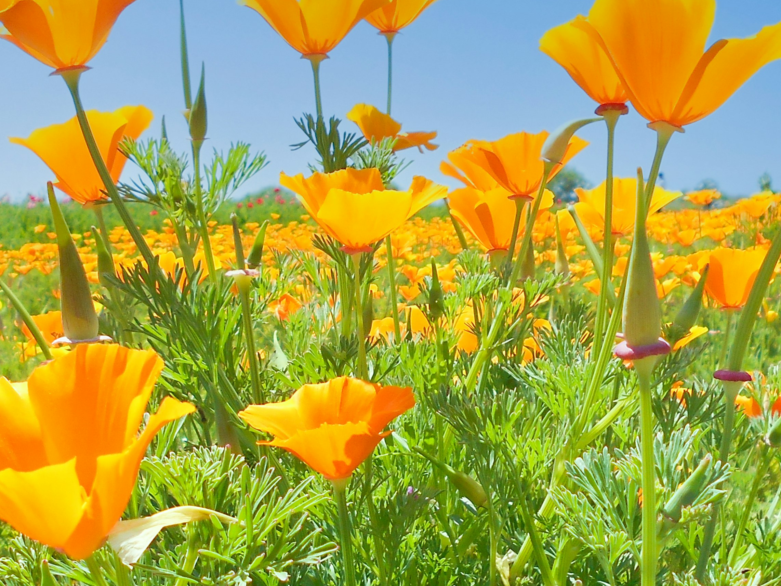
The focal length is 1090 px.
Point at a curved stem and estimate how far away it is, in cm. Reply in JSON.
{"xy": [104, 169], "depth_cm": 31.7}
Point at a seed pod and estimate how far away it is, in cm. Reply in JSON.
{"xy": [640, 285], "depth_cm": 23.0}
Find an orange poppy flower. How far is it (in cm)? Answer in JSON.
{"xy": [52, 444], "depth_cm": 24.5}
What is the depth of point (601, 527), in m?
0.30
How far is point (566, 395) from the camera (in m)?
0.37
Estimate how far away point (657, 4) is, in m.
0.24
